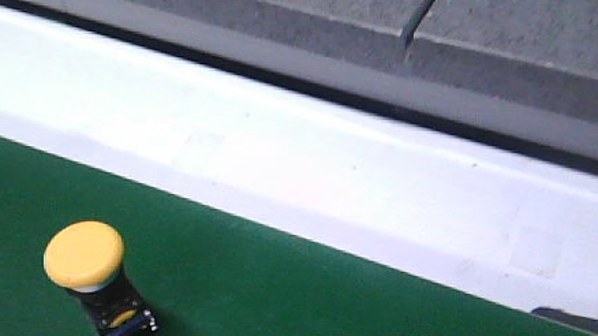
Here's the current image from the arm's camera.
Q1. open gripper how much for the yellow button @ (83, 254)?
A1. About 0.037 metres, judging by the image.

